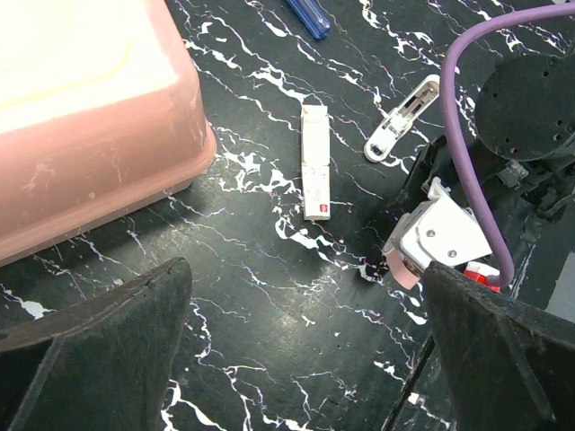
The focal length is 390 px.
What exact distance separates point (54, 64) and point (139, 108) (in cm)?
3.7

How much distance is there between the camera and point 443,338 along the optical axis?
0.403 feet

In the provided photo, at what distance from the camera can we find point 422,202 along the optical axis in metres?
0.274

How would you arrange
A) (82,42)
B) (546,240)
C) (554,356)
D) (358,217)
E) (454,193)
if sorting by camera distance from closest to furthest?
(554,356)
(82,42)
(454,193)
(358,217)
(546,240)

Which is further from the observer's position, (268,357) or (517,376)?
(268,357)

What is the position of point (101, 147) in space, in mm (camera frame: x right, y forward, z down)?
(-95, 204, -35)

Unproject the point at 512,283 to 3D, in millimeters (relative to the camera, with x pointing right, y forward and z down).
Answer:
(284, 469, 85)

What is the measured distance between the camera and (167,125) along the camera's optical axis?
0.215 metres

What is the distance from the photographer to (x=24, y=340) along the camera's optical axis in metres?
0.074

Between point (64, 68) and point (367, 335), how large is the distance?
0.357 m

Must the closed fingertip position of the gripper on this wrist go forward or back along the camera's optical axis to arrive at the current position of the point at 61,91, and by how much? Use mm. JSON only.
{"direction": "forward", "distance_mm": 25}

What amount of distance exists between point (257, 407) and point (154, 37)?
0.330m

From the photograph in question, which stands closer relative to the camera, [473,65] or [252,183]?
[252,183]

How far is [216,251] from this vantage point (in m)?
0.388

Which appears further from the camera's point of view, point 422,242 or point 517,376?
point 422,242

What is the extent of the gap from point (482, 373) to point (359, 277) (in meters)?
0.328

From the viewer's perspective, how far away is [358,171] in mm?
439

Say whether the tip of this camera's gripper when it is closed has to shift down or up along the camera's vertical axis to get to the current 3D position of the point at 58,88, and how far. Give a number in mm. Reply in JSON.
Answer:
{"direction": "up", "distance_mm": 74}

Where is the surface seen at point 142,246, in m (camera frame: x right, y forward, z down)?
(-0.136, 0.373, 0.029)

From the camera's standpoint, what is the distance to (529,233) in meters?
0.484

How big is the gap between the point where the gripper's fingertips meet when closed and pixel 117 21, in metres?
0.142

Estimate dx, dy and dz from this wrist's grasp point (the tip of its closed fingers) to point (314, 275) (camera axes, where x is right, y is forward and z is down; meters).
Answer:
(0.022, 0.260, 0.044)

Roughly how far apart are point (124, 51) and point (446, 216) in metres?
0.205

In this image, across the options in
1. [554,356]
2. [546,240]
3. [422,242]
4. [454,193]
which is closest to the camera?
[554,356]

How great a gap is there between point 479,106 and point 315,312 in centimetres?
26.0

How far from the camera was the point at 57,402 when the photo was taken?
0.074 m

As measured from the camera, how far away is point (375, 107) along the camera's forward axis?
45.8 cm
